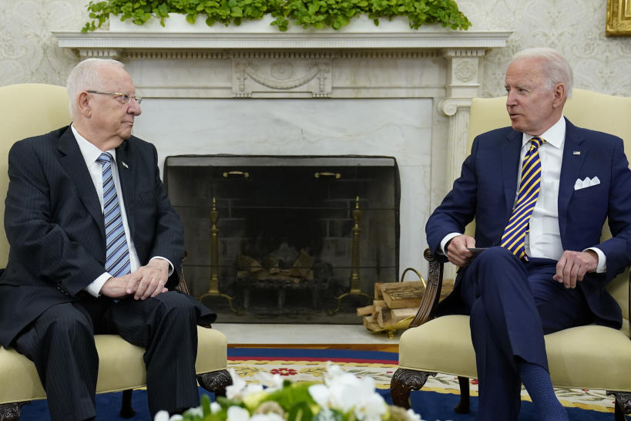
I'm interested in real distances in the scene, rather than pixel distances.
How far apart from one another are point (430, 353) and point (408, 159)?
250 centimetres

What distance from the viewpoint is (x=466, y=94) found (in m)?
4.41

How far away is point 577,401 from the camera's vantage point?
3.00m

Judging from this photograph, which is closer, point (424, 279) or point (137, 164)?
point (137, 164)

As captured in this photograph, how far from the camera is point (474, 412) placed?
9.20ft

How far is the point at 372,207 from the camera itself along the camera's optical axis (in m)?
4.46

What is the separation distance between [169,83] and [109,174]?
219 centimetres

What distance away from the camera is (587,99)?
273 centimetres

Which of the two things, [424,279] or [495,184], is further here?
[424,279]

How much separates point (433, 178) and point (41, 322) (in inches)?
118

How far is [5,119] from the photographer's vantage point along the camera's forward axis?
8.14ft

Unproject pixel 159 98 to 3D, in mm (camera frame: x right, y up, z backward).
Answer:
(-936, 670, -4482)

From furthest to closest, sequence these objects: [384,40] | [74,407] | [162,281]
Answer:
1. [384,40]
2. [162,281]
3. [74,407]

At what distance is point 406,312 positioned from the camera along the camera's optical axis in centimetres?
398

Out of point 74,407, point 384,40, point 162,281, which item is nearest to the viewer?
point 74,407

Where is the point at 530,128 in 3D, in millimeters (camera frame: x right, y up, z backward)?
(718, 274, -2535)

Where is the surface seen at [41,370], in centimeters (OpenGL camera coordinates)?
(-73, -42, -197)

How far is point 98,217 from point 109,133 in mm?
294

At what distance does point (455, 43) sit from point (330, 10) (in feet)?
2.45

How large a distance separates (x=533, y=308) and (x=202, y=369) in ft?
3.13

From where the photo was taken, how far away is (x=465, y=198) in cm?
261

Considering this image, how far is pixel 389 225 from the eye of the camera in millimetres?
4473

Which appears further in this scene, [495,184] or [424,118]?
[424,118]
